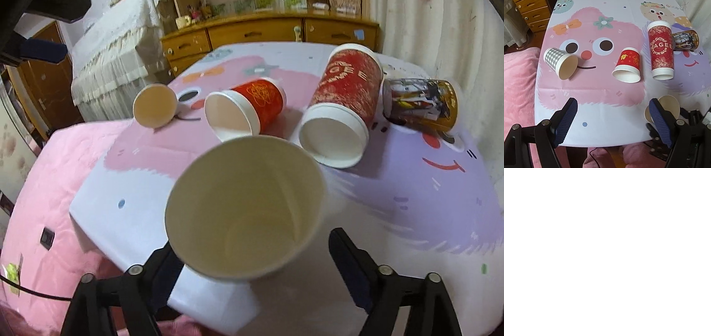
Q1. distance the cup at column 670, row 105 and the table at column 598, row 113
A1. 186 millimeters

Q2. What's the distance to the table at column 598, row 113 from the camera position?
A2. 310 millimeters

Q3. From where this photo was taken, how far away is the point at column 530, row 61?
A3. 476 millimeters

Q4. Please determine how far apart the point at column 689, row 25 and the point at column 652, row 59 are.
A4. 372 millimeters

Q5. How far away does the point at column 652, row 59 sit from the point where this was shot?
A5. 309 millimeters

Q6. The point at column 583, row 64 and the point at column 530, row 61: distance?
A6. 341 millimeters

